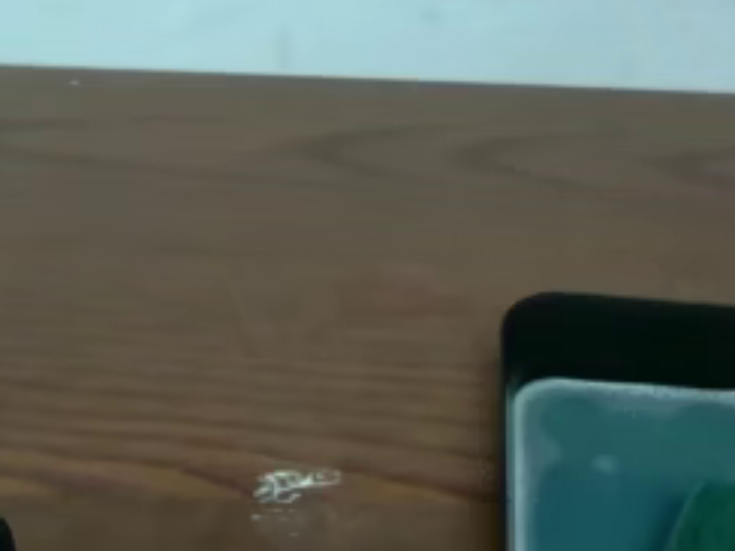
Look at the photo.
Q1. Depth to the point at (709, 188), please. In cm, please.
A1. 49.7 centimeters

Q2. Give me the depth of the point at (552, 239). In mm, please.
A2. 452 millimeters

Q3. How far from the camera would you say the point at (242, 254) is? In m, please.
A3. 0.438 meters

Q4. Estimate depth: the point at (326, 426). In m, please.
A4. 0.349 meters

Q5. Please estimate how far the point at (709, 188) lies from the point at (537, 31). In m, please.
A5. 0.146 meters

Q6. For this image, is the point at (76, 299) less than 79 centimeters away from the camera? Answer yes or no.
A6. Yes

